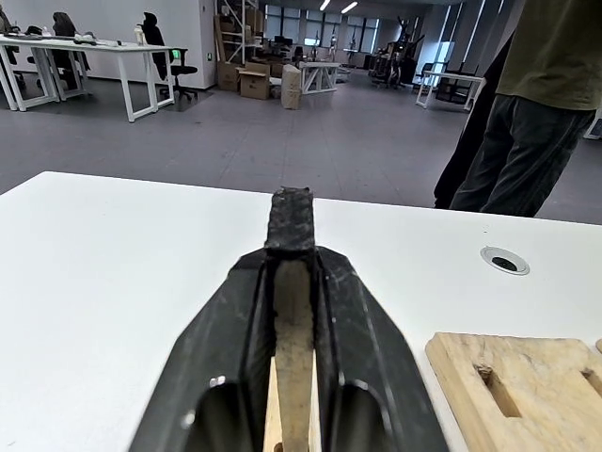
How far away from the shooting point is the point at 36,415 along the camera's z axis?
7.23 inches

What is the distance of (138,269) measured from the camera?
30.2 centimetres

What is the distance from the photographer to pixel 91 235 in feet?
1.113

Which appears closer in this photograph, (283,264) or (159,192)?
(283,264)

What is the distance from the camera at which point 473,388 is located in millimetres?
202

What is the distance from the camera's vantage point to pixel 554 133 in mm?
910

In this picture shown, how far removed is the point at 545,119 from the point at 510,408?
3.544ft

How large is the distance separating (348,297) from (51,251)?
0.372 metres

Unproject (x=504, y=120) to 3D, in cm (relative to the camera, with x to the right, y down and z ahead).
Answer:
(72.6, -42.7, 101.4)

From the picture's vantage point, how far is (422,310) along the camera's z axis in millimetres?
297

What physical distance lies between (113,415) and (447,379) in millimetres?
240

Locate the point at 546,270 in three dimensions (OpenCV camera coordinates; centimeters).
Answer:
(32.6, 4.0, 37.8)

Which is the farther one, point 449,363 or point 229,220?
point 229,220

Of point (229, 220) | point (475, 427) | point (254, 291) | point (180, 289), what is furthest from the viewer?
point (229, 220)

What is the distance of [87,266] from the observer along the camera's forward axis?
0.983ft

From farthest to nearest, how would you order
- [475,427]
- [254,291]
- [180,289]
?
[180,289] → [475,427] → [254,291]

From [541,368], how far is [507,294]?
0.128 meters

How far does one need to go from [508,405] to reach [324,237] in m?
0.248

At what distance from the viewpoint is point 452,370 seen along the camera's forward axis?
0.709ft

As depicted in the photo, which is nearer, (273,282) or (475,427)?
(273,282)

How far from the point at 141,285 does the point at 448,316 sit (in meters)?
0.312

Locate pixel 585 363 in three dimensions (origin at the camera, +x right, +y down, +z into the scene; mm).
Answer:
(232, 100, 229)

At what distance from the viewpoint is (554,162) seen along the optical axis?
37.25 inches
